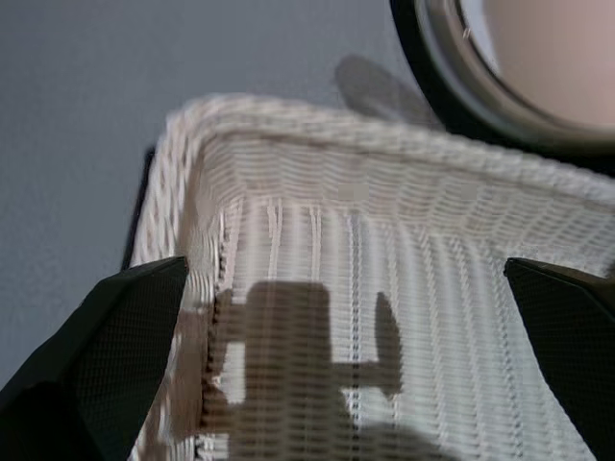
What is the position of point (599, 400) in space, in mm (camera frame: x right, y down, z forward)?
(57, 32, 73)

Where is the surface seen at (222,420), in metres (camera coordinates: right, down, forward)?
(-0.043, 0.096, 0.193)

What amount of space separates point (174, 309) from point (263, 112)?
0.374 feet

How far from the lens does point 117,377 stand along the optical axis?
0.240 ft

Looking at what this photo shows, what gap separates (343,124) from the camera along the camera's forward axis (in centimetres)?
18.5

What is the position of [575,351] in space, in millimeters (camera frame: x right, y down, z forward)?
(58, 25, 79)

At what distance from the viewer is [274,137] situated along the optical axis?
189 millimetres

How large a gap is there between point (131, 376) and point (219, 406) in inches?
5.19

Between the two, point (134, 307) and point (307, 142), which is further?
point (307, 142)

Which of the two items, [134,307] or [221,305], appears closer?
[134,307]

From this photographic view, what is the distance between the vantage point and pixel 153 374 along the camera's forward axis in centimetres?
8.7

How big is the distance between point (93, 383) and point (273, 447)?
0.501 ft

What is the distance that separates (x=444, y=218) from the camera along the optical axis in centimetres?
23.1

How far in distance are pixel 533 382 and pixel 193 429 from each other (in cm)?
20.2

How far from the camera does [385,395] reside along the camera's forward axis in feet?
0.69

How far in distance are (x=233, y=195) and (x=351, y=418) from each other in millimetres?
140

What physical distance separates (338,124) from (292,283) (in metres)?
0.09

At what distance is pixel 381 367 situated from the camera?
0.708 ft

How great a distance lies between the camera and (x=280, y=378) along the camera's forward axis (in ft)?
0.67

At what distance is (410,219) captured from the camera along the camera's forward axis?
235mm

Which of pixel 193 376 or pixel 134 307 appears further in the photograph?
pixel 193 376
